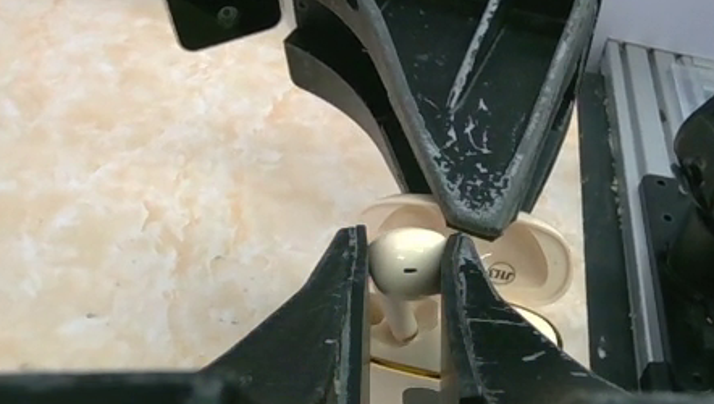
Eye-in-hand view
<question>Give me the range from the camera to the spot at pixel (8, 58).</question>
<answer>The scene depth at the spot at pixel (8, 58) is 0.596 meters.</answer>
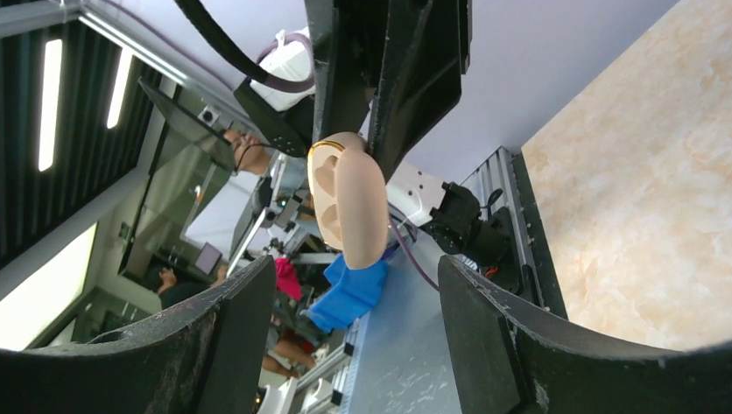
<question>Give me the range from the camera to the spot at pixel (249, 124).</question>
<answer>The scene depth at the spot at pixel (249, 124) is 0.881 meters.</answer>
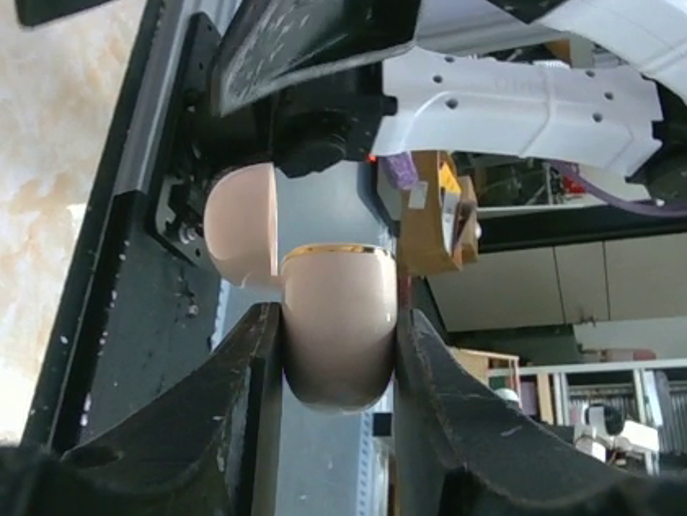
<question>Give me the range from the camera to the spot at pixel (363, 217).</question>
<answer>The scene depth at the spot at pixel (363, 217) is 0.933 meters.</answer>
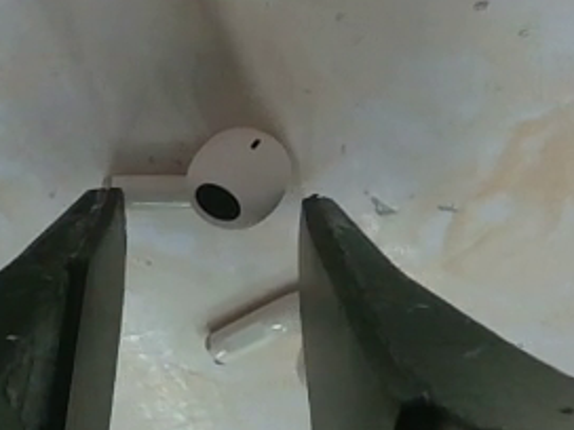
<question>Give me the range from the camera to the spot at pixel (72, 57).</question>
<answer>The scene depth at the spot at pixel (72, 57) is 0.138 meters.</answer>
